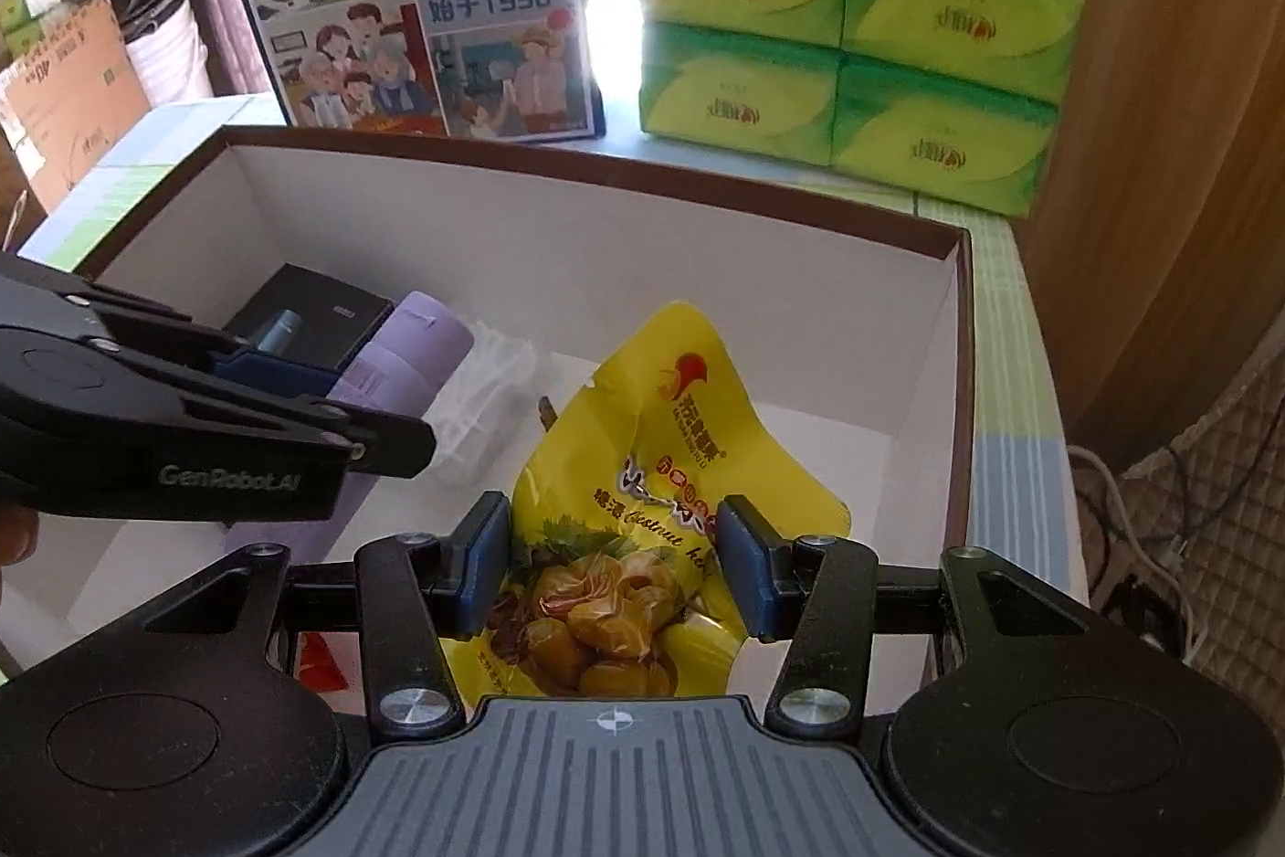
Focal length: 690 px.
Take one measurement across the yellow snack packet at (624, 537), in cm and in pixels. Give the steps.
Actual size: about 5.7 cm
Endpoints: (527, 462), (745, 632)
Size in the image = sqrt((745 - 527)^2 + (632 - 462)^2) = 276 px
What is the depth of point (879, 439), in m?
0.29
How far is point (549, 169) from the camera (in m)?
0.25
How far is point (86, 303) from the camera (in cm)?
14.6
